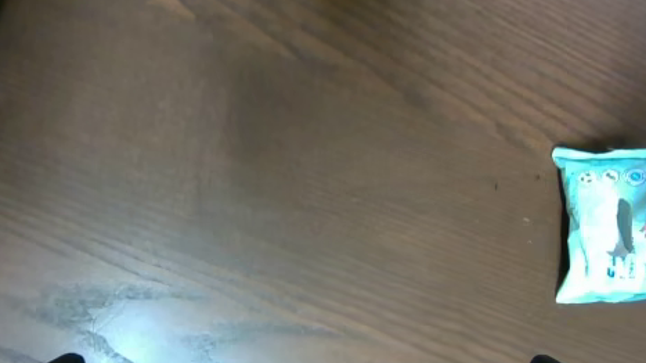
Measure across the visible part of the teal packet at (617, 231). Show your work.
True size ≈ 12.2 cm
Opposite edges: (617, 150), (617, 301)
Size in pixels = 301 - 150 = 151 px
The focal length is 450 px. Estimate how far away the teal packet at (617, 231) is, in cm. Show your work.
Depth = focal length × true size / size in pixels = 450 × 12.2 / 151 = 36.4 cm
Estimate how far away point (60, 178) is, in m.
0.297
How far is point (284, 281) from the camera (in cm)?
32.7
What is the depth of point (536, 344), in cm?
36.6
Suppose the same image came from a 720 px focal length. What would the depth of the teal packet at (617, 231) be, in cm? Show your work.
Depth = focal length × true size / size in pixels = 720 × 12.2 / 151 = 58.2 cm
